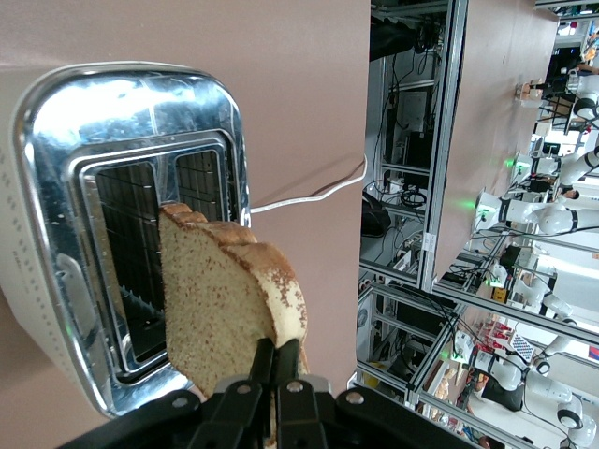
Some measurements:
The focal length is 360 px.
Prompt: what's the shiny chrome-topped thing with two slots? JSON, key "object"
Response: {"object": "toaster"}

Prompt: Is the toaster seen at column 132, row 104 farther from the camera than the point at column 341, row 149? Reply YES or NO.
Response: NO

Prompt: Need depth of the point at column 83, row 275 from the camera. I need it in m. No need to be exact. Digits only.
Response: 0.21

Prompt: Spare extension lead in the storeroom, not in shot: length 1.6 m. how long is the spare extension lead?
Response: The spare extension lead is 1.6 m long.

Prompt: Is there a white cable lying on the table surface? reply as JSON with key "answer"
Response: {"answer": "yes"}

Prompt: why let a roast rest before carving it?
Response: Resting lets the juices redistribute so less runs out when you cut it.

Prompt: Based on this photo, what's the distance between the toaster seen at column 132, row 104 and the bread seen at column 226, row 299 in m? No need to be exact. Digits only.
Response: 0.13

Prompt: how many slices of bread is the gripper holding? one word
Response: One

